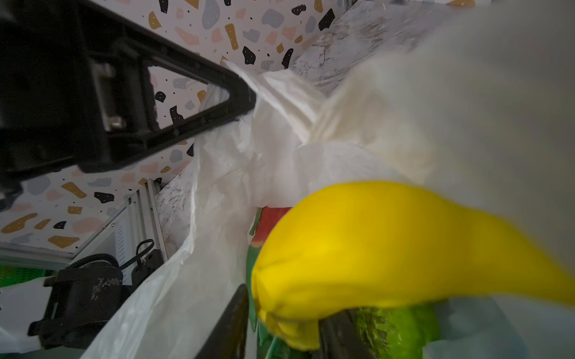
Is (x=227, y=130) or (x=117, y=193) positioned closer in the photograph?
(x=227, y=130)

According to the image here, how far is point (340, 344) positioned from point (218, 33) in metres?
0.561

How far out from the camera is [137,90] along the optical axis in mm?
99

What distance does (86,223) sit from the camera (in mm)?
521

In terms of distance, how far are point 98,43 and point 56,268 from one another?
2.359 ft

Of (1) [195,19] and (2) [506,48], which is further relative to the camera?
(1) [195,19]

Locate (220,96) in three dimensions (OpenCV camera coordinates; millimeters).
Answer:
(-39, -46, 119)

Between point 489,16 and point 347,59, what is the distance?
235 millimetres

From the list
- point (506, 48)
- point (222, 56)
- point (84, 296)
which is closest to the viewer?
point (84, 296)

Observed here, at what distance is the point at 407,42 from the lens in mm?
399

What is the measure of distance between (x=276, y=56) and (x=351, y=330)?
61.5 cm

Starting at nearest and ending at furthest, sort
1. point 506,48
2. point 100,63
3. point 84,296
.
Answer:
point 100,63
point 84,296
point 506,48

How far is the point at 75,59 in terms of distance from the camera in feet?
0.255

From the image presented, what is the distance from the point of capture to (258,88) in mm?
108

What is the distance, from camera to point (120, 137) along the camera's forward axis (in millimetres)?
92

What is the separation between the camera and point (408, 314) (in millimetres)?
176

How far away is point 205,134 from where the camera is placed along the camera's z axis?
0.122 metres

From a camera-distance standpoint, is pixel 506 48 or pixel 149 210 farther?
pixel 149 210

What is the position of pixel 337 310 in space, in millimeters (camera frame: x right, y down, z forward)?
(19, 46, 78)

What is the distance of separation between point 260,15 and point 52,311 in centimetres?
60.7

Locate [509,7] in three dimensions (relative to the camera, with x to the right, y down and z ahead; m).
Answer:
(0.371, -0.269, 0.347)

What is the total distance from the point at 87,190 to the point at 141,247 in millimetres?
210

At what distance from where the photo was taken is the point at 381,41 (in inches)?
16.87
